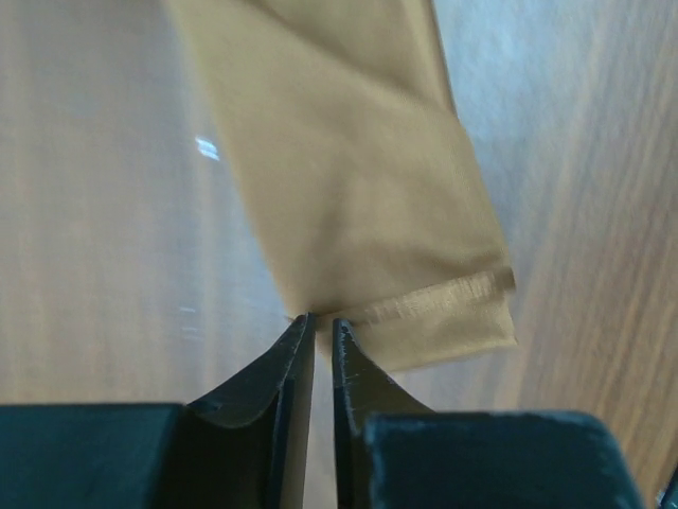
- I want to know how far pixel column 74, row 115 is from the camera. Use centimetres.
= 16.5
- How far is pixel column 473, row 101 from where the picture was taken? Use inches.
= 6.0
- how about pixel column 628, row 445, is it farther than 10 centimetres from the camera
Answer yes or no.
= Yes
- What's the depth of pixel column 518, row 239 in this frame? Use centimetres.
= 16.8
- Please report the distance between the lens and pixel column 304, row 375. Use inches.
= 4.8
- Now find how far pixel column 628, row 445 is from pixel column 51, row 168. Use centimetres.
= 29.0
